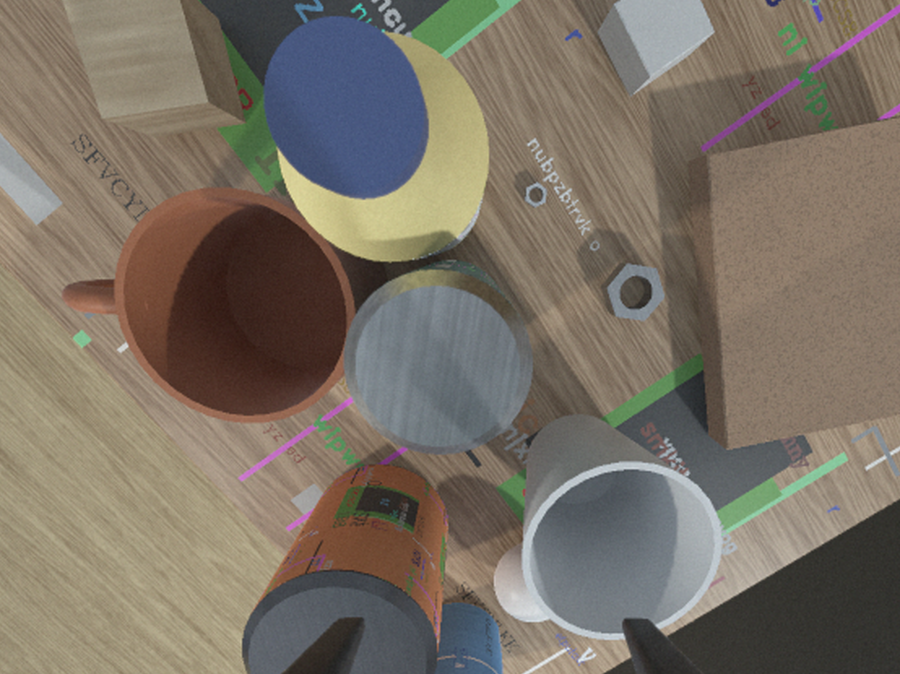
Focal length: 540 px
How far left or right, up or down, and forward or back must the fingertips move to reach the mug located at x=234, y=302? In inches, please. Roughly is fine. Answer in JSON. Use signs: + is right and down and forward.
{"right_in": -5, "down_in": -3, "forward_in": 6}
Sideways and up-down adjustment to point the claw at the nut located at x=645, y=301? In inches, please. Roughly is fine. Answer in JSON. Positive means right and down.
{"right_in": 3, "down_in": -3}
You're trying to reach the cup located at x=611, y=531. Move left or right? Answer in JSON.
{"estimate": "right"}
To get my fingers lined up with the can located at x=361, y=574, which way and how far do I move sideways? In inches, please. Roughly is fine. Answer in JSON. Use signs: + is right.
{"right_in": -2}
teleop check: sideways distance from claw to the nut located at x=543, y=192? In inches, please. Roughly is fine. Answer in JSON. Positive means right.
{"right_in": 1}
Is the bottle located at x=374, y=138 to the gripper's left or to its right? Answer in JSON.
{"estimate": "left"}
